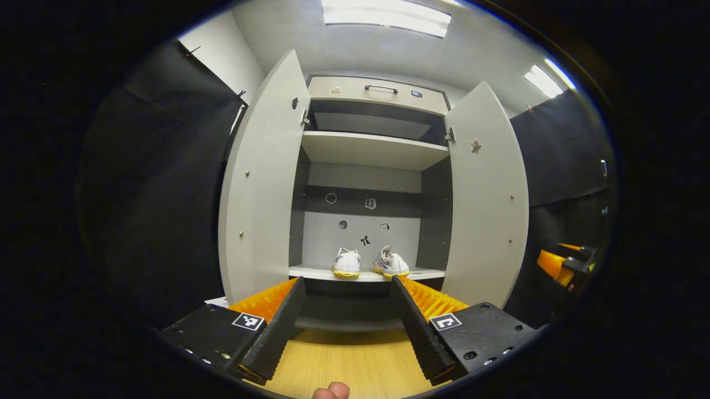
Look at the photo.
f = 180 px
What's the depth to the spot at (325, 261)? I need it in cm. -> About 67.7 centimetres.
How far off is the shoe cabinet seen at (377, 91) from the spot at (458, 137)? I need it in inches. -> About 12.5 inches.
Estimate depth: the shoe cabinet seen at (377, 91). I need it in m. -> About 0.492 metres.
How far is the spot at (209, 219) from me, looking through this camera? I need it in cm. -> About 66.7 centimetres.
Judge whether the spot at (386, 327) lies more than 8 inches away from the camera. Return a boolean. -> True
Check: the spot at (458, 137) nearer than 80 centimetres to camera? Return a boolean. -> True
